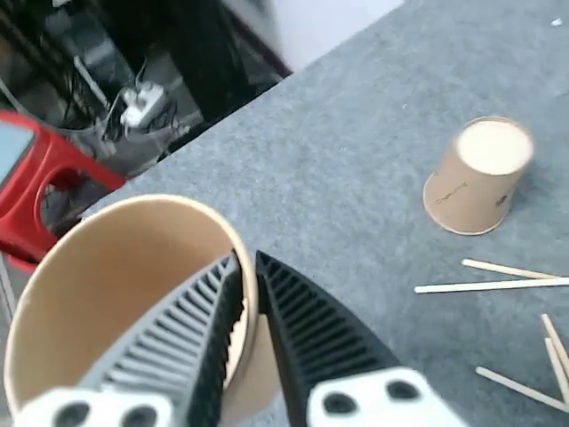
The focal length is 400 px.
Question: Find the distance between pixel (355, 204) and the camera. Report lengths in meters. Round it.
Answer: The depth is 0.38 meters.

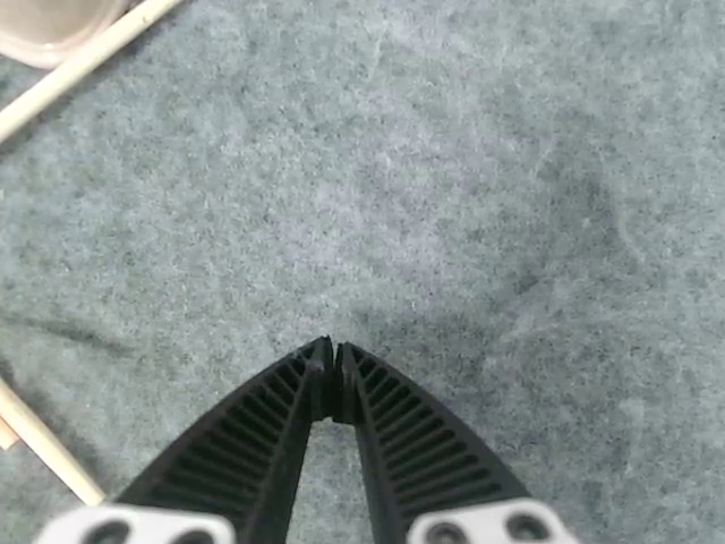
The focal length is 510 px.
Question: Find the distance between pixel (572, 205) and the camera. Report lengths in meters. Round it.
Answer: The depth is 0.16 meters.

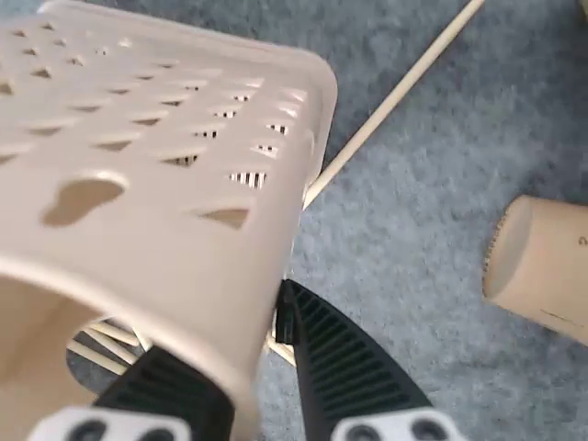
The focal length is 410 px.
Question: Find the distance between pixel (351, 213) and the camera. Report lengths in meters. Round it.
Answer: The depth is 0.23 meters.

